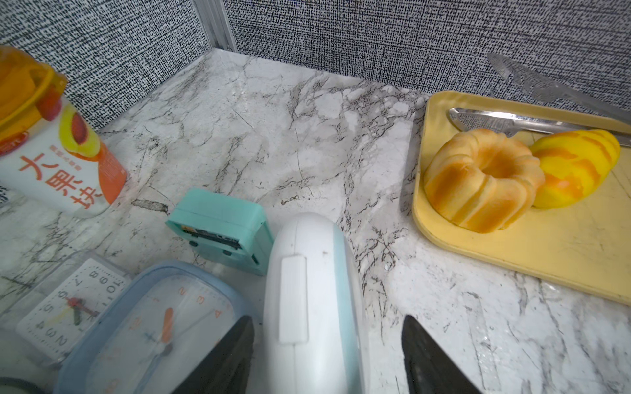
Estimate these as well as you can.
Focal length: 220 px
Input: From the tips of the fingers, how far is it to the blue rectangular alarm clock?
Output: approx. 0.086 meters
